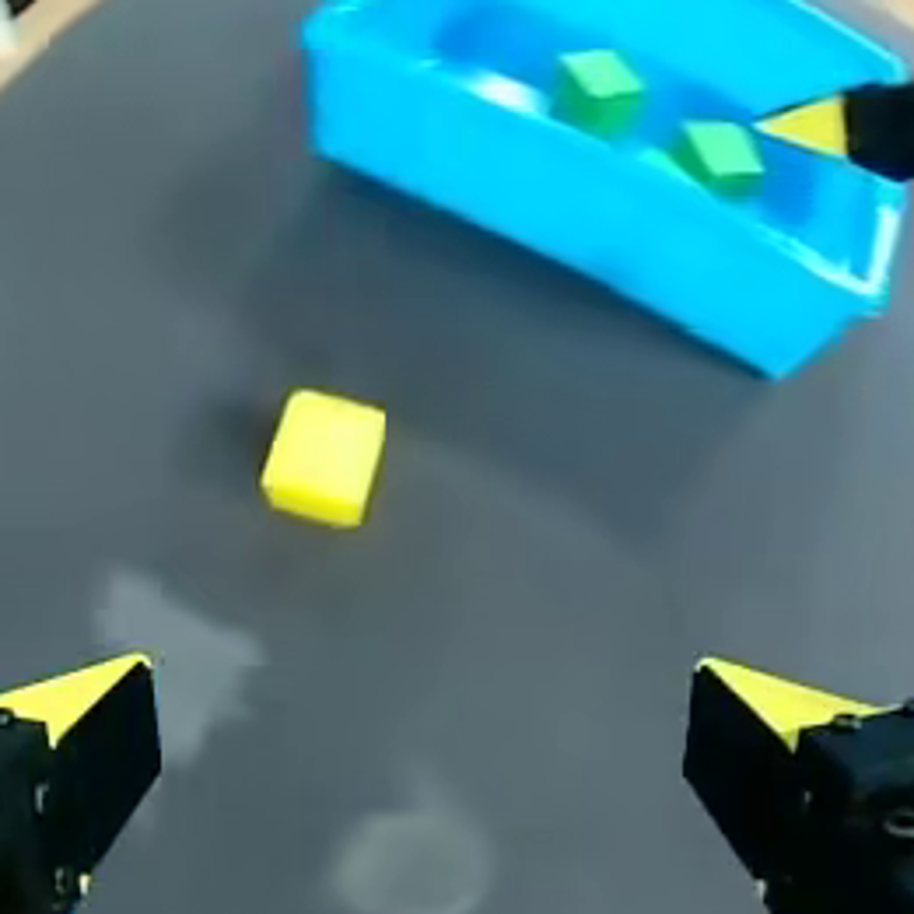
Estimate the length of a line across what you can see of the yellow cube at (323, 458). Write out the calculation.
True size ≈ 3.3 cm
Endpoints: (270, 445), (376, 472)
Size in pixels = sqrt((376 - 270)^2 + (472 - 445)^2) = 109 px
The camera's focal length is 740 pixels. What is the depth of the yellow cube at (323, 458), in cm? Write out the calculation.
Depth = focal length * true size / size in pixels = 740 * 3.3 / 109 = 22.4 cm
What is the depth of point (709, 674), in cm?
9.8
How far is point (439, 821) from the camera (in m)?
0.21
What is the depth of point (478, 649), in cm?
23.2
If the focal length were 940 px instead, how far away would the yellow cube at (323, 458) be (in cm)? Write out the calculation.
Depth = focal length * true size / size in pixels = 940 * 3.3 / 109 = 28.5 cm
